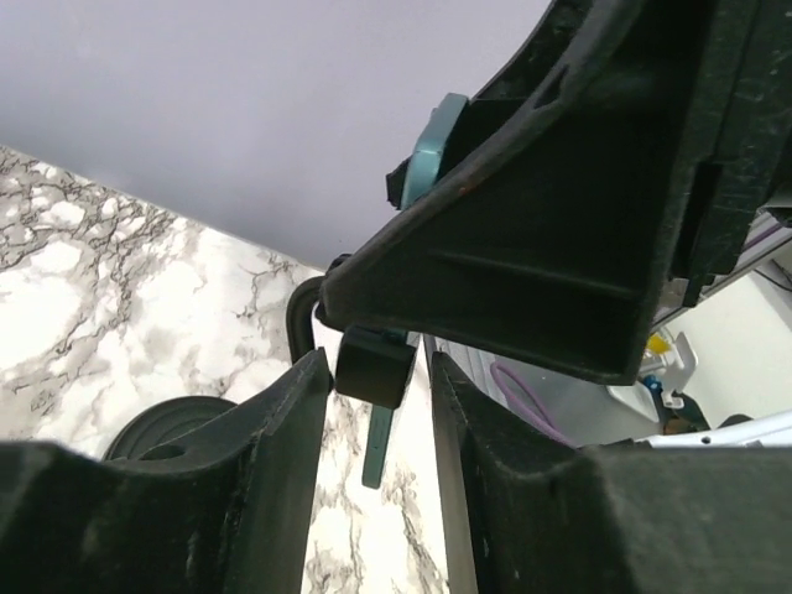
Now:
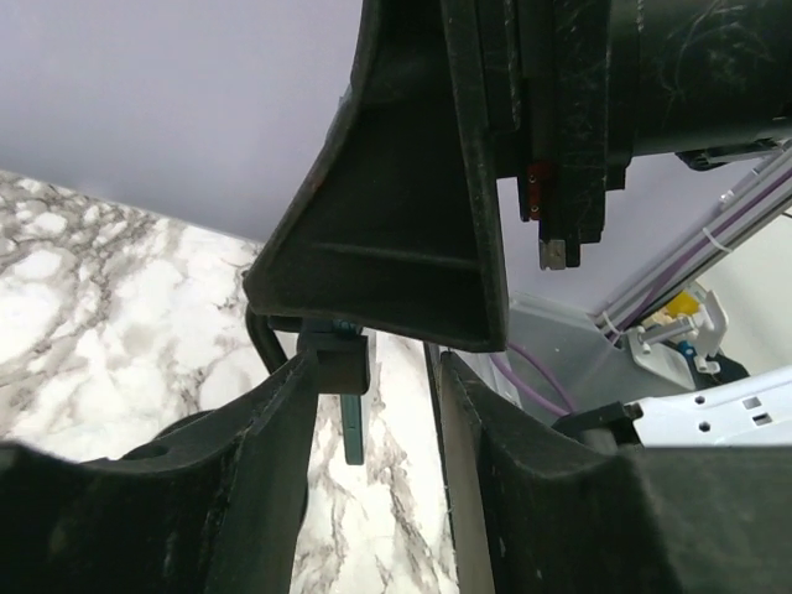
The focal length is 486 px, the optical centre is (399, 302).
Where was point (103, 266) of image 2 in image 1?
[122, 264]
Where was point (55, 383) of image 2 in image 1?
[77, 386]
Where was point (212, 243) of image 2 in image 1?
[229, 247]
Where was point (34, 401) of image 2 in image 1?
[56, 406]
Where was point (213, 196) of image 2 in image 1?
[230, 198]
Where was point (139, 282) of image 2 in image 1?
[159, 284]
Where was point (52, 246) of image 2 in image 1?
[70, 238]
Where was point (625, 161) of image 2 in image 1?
moved
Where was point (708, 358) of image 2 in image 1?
[674, 394]
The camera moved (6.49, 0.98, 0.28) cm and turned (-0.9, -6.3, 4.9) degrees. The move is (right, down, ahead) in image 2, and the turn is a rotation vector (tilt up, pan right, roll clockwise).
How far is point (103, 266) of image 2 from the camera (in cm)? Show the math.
In image 1: (122, 264)
Lens distortion: small
Corrected for the turn = (122, 264) rotated by (0.9, 6.3, -4.9) degrees = (186, 279)
Shift in x = 186 − 103 = 83 px
Pixels from centre = 186 − 399 = -213 px
Depth = (focal length × move right − pixels from centre × move ahead) ÷ shift = (486 × 6.49 − (-213) × 0.28) ÷ 83 = (3154.14 − (-59.64)) ÷ 83 = 3213.78 ÷ 83 = 38.7 cm
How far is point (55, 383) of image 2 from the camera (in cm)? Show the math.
In image 1: (77, 386)
Lens distortion: small
Corrected for the turn = (77, 386) rotated by (0.9, 6.3, -4.9) degrees = (157, 396)
Shift in x = 157 − 55 = 102 px
Pixels from centre = 157 − 399 = -242 px
Depth = (focal length × move right − pixels from centre × move ahead) ÷ shift = (486 × 6.49 − (-242) × 0.28) ÷ 102 = (3154.14 − (-67.76)) ÷ 102 = 3221.9 ÷ 102 = 31.6 cm
